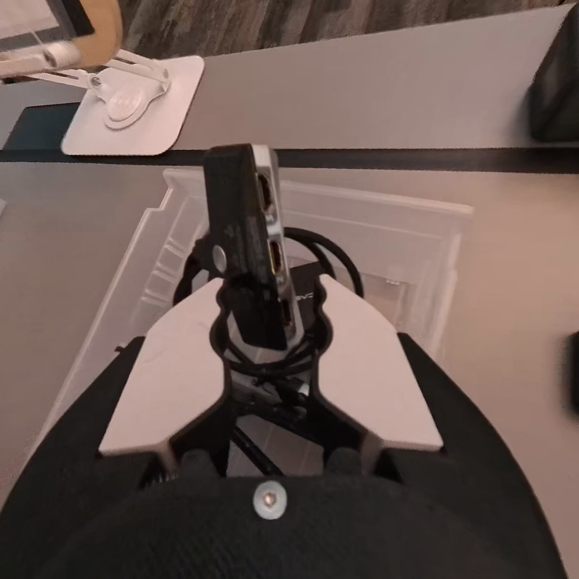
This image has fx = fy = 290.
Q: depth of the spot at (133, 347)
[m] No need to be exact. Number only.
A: 0.09
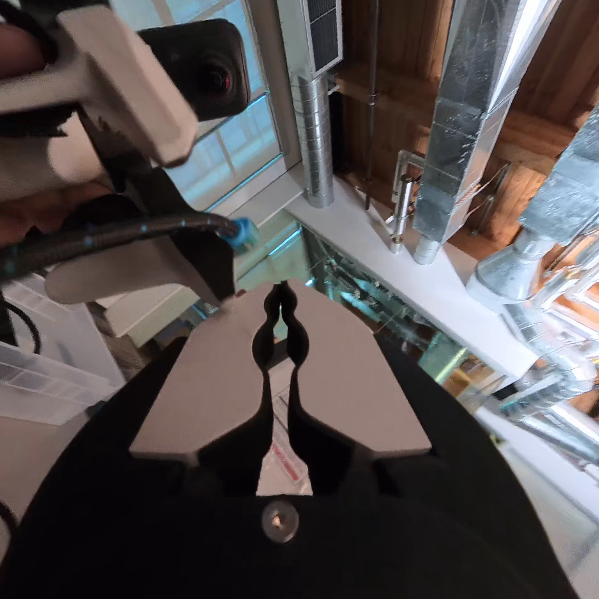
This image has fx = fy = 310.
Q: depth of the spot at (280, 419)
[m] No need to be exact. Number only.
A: 0.52
